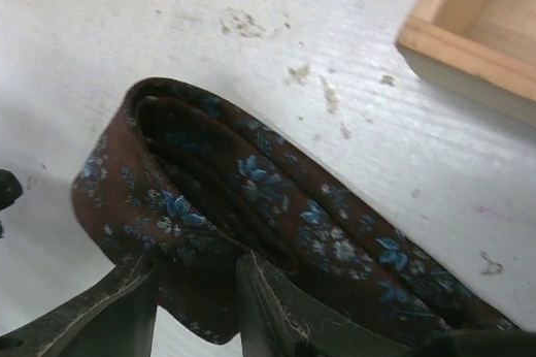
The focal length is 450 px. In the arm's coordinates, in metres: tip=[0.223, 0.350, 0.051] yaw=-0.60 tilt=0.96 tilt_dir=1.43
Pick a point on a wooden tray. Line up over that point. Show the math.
Wooden tray: at (522, 35)
Going straight down, the gripper lands at: (198, 259)
Offset right in the image ≈ 0.090 m
Offset up in the image ≈ 0.070 m
Image right, in the arm's axes = (cos(yaw), sin(yaw)) = (cos(-0.60), sin(-0.60)) = (0.825, -0.565)
Image up, in the arm's axes = (-sin(yaw), cos(yaw)) = (0.565, 0.825)
Move = offset right * image right + offset up * image up = 0.090 * (0.825, -0.565) + 0.070 * (0.565, 0.825) = (0.114, 0.007) m
New position = tip + move = (0.223, 0.350) + (0.114, 0.007) = (0.337, 0.357) m
Length of the move = sqrt(0.114^2 + 0.007^2) = 0.114 m
Lined up before the move (within 0.02 m)? 0.114 >= 0.02, so no
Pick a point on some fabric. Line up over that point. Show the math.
Fabric: at (197, 188)
Going straight down, the gripper lands at: (198, 259)
Offset right in the image ≈ -0.018 m
Offset up in the image ≈ 0.023 m
Image right, in the arm's axes = (cos(yaw), sin(yaw)) = (cos(-0.60), sin(-0.60)) = (0.825, -0.565)
Image up, in the arm's axes = (-sin(yaw), cos(yaw)) = (0.565, 0.825)
Move = offset right * image right + offset up * image up = -0.018 * (0.825, -0.565) + 0.023 * (0.565, 0.825) = (-0.002, 0.029) m
New position = tip + move = (0.223, 0.350) + (-0.002, 0.029) = (0.221, 0.379) m
Length of the move = sqrt((-0.002)^2 + 0.029^2) = 0.029 m
Lined up before the move (within 0.02 m)? 0.029 >= 0.02, so no
